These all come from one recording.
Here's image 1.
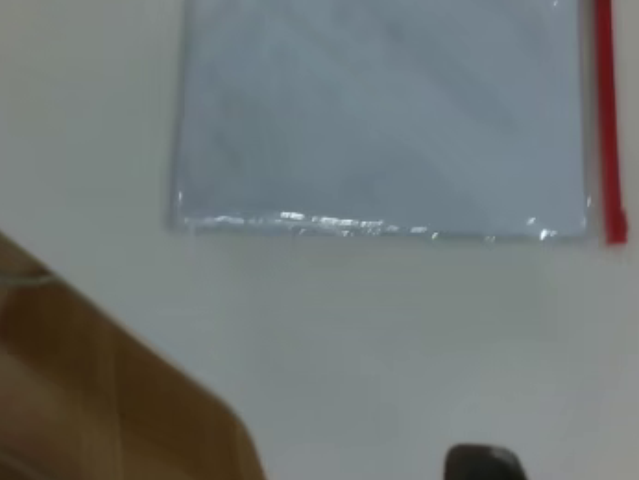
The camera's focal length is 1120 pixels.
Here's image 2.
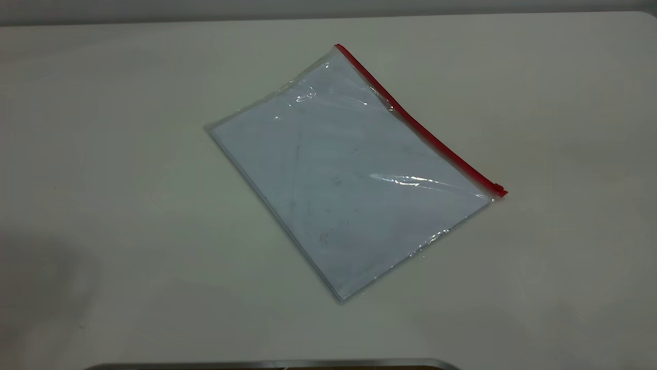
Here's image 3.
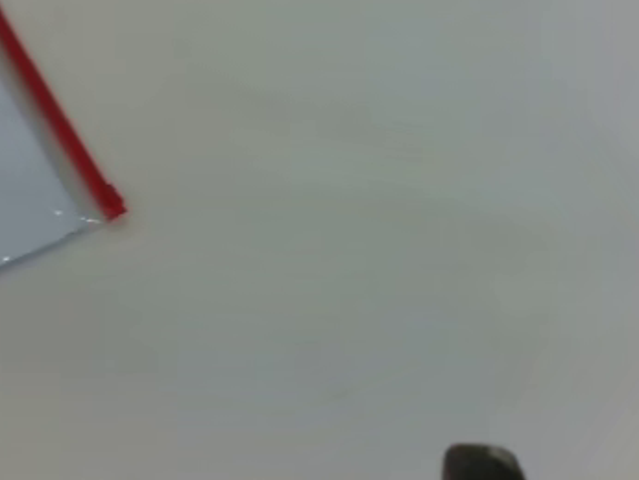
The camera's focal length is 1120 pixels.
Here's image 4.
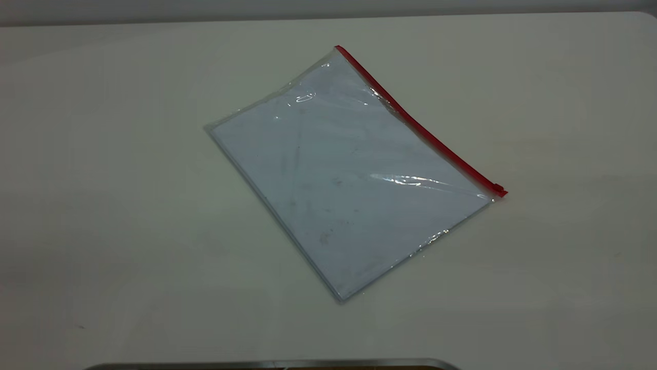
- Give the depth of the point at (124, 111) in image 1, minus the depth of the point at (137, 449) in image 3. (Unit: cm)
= 13
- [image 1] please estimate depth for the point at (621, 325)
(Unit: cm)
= 57
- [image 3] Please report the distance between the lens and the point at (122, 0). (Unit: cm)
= 60
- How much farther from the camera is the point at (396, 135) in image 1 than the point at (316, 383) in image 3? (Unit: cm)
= 10
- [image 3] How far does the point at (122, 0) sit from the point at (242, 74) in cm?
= 8
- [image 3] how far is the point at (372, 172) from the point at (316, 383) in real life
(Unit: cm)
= 12
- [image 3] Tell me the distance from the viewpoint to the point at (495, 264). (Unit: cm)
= 54
